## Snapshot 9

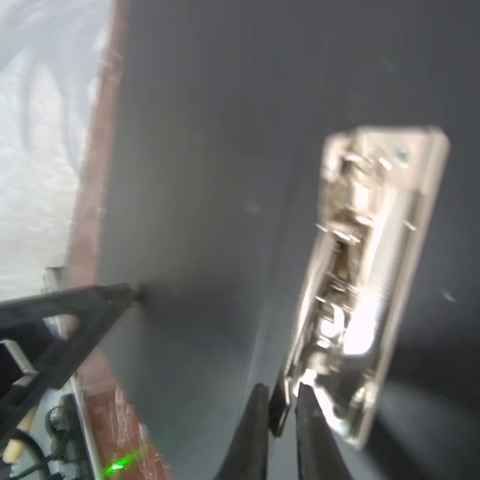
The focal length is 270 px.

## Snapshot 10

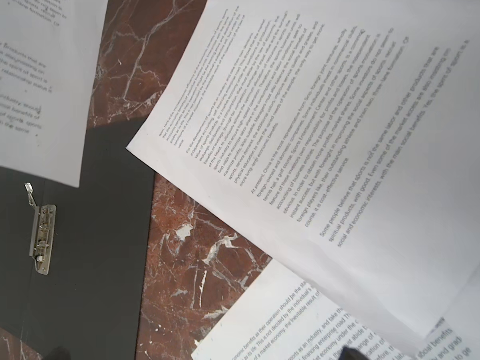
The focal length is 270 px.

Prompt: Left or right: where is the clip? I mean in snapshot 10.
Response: left

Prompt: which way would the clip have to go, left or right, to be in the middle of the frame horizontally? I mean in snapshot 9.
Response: left

